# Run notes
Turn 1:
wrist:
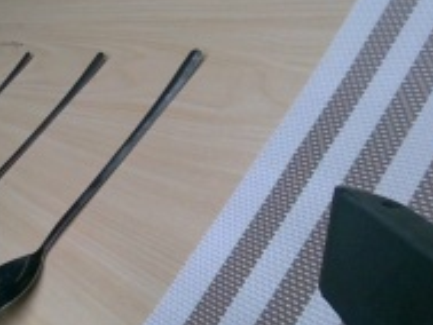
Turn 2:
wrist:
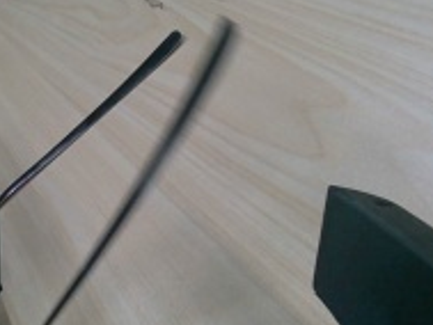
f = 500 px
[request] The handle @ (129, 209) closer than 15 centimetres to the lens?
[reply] No
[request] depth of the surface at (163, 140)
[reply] 21.9 centimetres
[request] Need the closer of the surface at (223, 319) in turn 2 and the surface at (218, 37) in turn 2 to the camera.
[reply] The surface at (223, 319) in turn 2
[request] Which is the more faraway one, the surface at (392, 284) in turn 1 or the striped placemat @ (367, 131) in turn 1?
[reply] The striped placemat @ (367, 131) in turn 1
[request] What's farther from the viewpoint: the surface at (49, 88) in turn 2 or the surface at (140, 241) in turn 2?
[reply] The surface at (49, 88) in turn 2
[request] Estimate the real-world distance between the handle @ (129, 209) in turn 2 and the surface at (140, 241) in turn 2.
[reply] 1.4 centimetres
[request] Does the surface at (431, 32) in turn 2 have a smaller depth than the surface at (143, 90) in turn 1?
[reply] Yes
